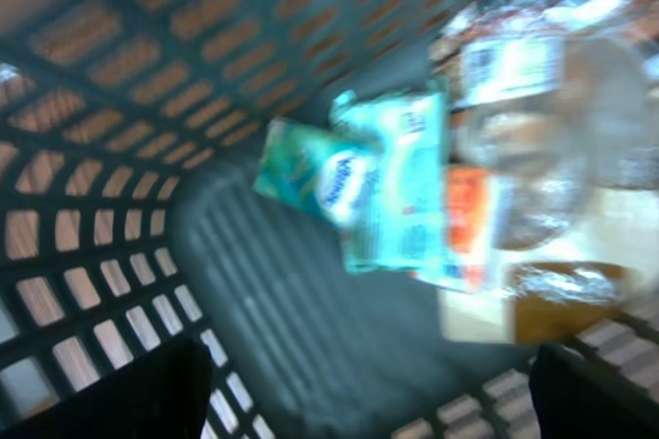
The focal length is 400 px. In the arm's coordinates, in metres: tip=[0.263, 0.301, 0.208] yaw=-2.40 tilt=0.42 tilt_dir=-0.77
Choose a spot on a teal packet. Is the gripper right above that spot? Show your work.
Teal packet: pixel (393, 242)
Where the gripper would land: (371, 266)
Gap right in the image ≈ 0.013 m
Gap up in the image ≈ 0.015 m
Image right, in the arm's axes = (cos(yaw), sin(yaw)) = (cos(-2.40), sin(-2.40)) = (-0.737, -0.675)
Image up, in the arm's axes = (-sin(yaw), cos(yaw)) = (0.675, -0.737)
Move = gap right * image right + gap up * image up = 0.013 * (-0.737, -0.675) + 0.015 * (0.675, -0.737) = (0.001, -0.020) m
New position = tip + move = (0.263, 0.301) + (0.001, -0.020) = (0.264, 0.281) m
Distance to move = sqrt(0.001^2 + (-0.020)^2) = 0.02002 m
Lined up (within 0.02 m)? 0.02002 >= 0.02, so no
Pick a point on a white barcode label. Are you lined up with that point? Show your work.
White barcode label: pixel (513, 66)
Where the gripper would land: (371, 266)
Gap right in the image ≈ 0.084 m
Gap up in the image ≈ 0.123 m
Image right, in the arm's axes = (cos(yaw), sin(yaw)) = (cos(-2.40), sin(-2.40)) = (-0.737, -0.675)
Image up, in the arm's axes = (-sin(yaw), cos(yaw)) = (0.675, -0.737)
Move = gap right * image right + gap up * image up = 0.084 * (-0.737, -0.675) + 0.123 * (0.675, -0.737) = (0.021, -0.147) m
New position = tip + move = (0.263, 0.301) + (0.021, -0.147) = (0.284, 0.154) m
Distance to move = sqrt(0.021^2 + (-0.147)^2) = 0.148 m
Lined up (within 0.02 m)? 0.148 >= 0.02, so no
